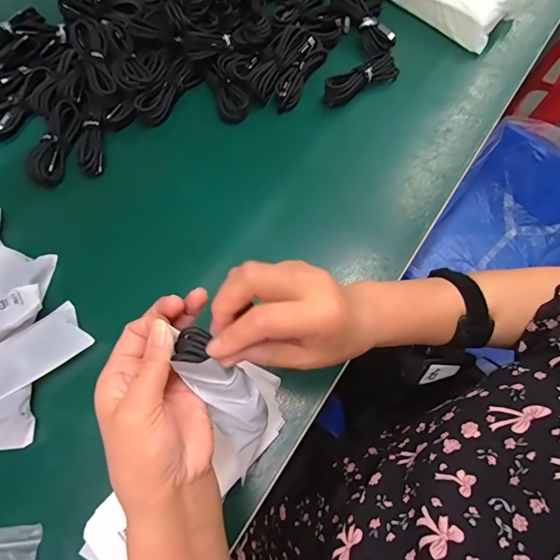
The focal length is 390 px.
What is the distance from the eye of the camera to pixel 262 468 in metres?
0.358

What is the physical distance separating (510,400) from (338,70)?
0.481 metres

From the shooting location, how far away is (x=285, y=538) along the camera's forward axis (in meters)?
0.379

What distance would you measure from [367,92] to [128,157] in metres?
0.329

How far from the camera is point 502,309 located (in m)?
0.325

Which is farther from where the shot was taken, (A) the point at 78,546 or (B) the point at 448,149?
(B) the point at 448,149

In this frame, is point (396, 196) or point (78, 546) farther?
point (396, 196)

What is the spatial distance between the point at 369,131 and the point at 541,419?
15.19 inches

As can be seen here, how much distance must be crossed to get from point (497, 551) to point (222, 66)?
535 millimetres

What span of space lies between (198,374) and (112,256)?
0.333 meters

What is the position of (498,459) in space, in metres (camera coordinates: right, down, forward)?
(0.128, 0.105, 0.225)

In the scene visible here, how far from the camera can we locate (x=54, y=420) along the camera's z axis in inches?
15.01

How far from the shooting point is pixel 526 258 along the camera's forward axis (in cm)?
123.6

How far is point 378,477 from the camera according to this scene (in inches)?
10.68

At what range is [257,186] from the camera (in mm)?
521

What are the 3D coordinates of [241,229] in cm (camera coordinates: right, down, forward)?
(-5.3, -7.0, 53.4)

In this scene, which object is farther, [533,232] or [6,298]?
[533,232]

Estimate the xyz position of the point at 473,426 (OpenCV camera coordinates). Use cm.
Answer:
(12.7, 9.6, 25.1)

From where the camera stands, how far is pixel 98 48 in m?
0.473

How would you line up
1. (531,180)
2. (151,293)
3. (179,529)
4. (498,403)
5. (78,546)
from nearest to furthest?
1. (179,529)
2. (498,403)
3. (78,546)
4. (151,293)
5. (531,180)

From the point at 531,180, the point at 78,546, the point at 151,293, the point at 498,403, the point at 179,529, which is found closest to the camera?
the point at 179,529

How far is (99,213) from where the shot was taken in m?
0.509

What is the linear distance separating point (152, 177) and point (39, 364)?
271 millimetres
